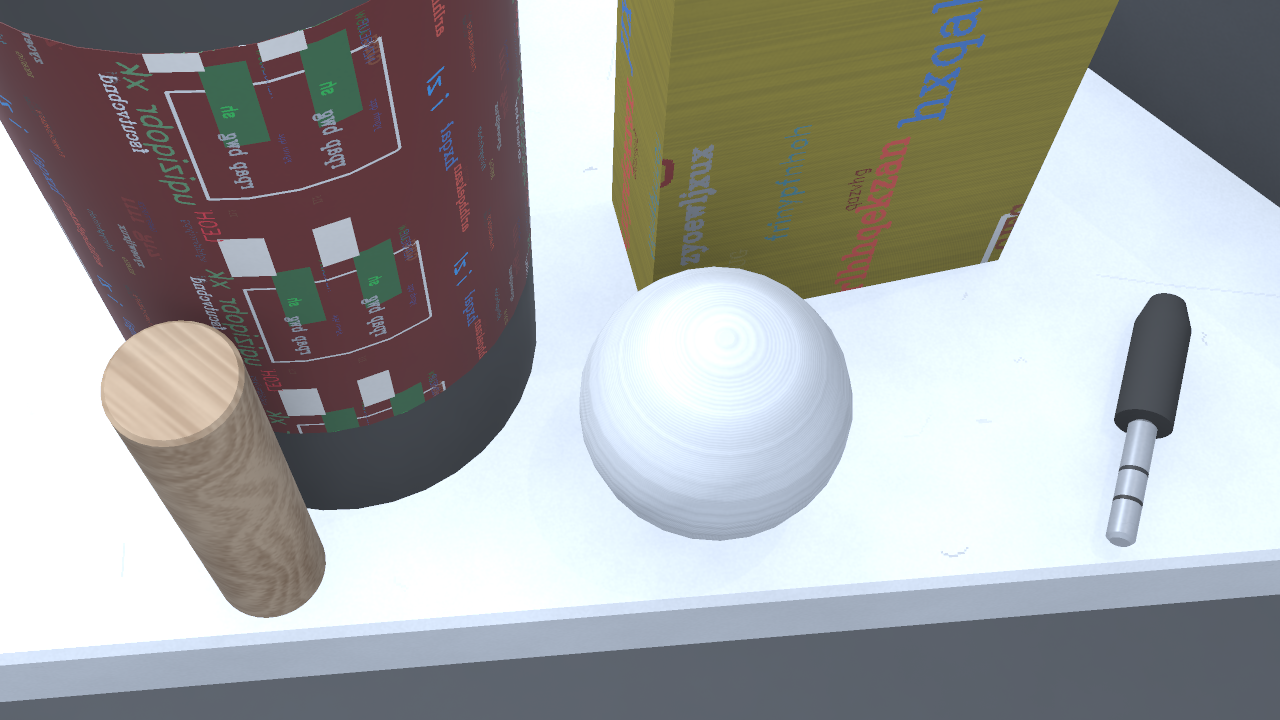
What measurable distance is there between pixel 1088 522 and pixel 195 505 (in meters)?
0.19

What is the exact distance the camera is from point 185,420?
241 millimetres

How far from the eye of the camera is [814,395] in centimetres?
29.1

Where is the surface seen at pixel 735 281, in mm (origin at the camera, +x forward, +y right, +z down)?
(299, 19, -16)

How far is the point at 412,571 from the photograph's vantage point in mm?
323

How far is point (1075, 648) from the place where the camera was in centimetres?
119.8

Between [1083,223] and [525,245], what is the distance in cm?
15.0

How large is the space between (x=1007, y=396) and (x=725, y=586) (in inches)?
3.22

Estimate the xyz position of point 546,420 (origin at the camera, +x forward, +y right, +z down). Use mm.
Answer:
(341, -21, 14)

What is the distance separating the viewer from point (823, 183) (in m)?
0.31

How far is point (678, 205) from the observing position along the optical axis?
1.007 feet

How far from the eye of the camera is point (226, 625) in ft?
1.04

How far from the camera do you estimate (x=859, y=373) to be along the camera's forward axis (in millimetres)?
349

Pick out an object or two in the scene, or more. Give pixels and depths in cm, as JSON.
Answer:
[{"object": "cylinder", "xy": [215, 463], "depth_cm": 24.9}]

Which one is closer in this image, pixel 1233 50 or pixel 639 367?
pixel 639 367

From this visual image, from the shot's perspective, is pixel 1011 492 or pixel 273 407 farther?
pixel 1011 492

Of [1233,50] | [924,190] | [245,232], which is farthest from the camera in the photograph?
[1233,50]

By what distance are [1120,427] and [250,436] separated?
0.20 meters
